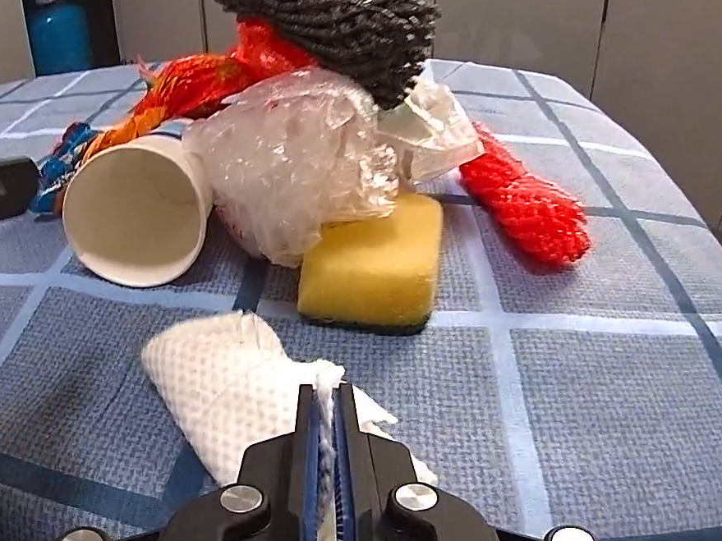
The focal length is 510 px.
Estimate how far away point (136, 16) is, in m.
1.68
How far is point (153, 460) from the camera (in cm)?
14.9
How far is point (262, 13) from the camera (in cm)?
21.6
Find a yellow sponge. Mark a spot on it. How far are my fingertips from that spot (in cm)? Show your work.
Where the fingertips would meet: pixel (322, 415), depth ≈ 12.9 cm
Yellow sponge: pixel (369, 274), depth ≈ 18.7 cm
Ahead = object depth - fingertip depth = 18.7 - 12.9 = 5.8 cm
Right of the fingertips ≈ 1.8 cm
Down from the fingertips ≈ -3.7 cm
Distance = √(ahead² + right² + down²) = √(5.8² + 1.8² + (-3.7)²) = 7.1 cm
